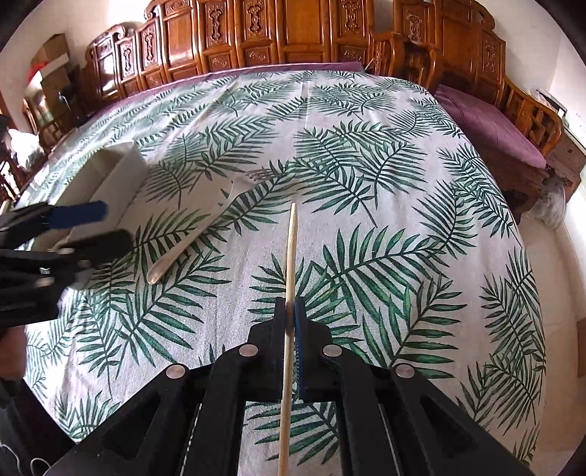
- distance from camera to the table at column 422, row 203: 0.221 metres
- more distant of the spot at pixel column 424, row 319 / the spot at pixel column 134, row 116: the spot at pixel column 134, row 116
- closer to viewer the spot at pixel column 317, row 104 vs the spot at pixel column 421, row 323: the spot at pixel column 421, row 323
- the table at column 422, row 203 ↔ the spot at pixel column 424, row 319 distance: 0.125 metres
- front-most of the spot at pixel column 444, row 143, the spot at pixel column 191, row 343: the spot at pixel column 191, row 343
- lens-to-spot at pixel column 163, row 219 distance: 0.229 metres
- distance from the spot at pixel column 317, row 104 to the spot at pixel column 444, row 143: 0.224 metres
